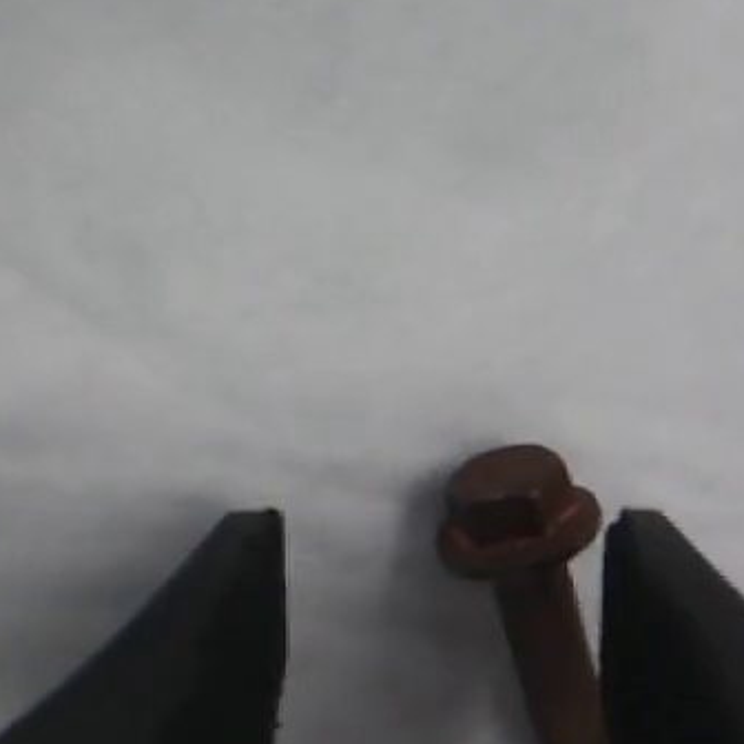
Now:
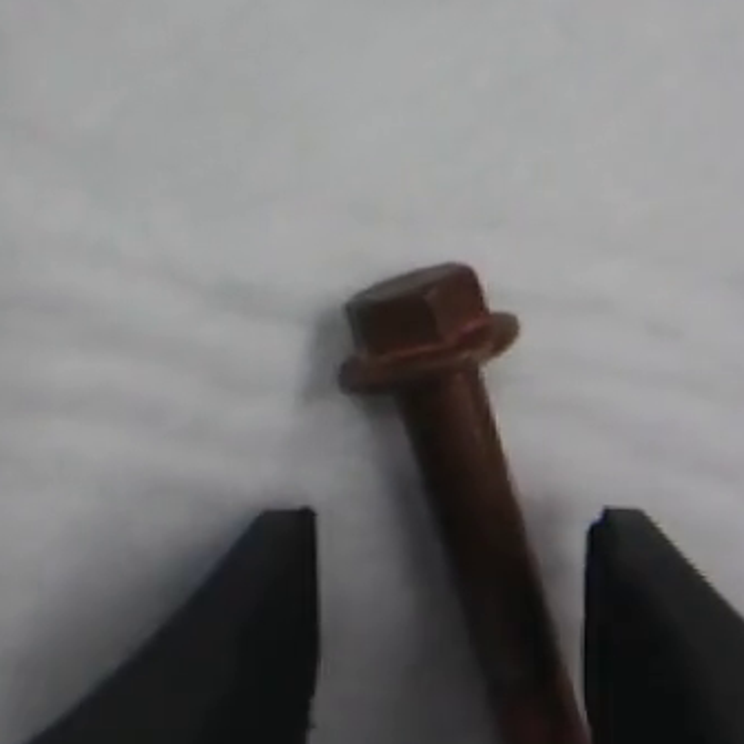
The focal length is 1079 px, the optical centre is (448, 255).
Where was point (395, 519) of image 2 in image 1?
[478, 666]
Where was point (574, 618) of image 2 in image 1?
on the gripper
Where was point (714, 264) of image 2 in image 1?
out of view
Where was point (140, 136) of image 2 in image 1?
[260, 334]
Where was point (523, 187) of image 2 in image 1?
[591, 356]
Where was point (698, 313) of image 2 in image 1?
[737, 459]
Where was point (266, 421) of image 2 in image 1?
[369, 588]
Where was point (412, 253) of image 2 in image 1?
[495, 424]
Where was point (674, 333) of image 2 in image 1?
[716, 479]
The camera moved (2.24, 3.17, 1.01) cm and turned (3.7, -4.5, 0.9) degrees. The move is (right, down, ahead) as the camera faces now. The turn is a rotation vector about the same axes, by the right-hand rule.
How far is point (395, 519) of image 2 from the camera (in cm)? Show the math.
Same point in image 1: (478, 666)
Lens distortion: small
Corrected for the turn = (478, 666) rotated by (-3.7, 4.5, -0.9) degrees = (572, 749)
Parallax in y = 749 - 519 = 230 px
Pixels from centre = 749 - 255 = 494 px
Depth = (focal length × move down - pixels from centre × move ahead) / parallax = (1079 × 3.17 - 494 × 1.01) / 230 = (3420.43 - 498.94) / 230 = 2921.49 / 230 = 12.7 cm
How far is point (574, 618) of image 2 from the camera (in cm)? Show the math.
Same point in image 1: it moves with the camera, so can't triangulate
Depth by eye ≈ 10.6 cm
